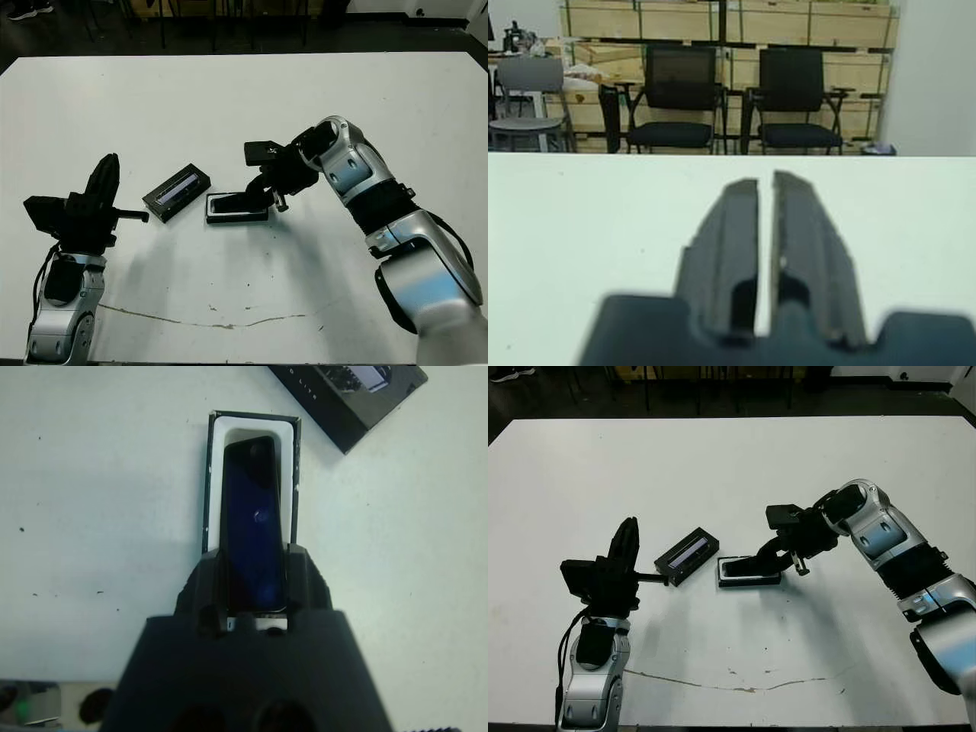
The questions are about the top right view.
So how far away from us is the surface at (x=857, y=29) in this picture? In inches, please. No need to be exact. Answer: Approx. 109 inches.
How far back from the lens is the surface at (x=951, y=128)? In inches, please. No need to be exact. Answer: Approx. 106 inches.
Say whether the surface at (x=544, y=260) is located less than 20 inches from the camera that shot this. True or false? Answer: True.
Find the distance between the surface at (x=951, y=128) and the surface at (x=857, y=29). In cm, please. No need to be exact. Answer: Approx. 87 centimeters.
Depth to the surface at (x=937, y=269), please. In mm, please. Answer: Approx. 348 millimeters.
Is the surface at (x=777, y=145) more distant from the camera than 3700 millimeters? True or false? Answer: False.
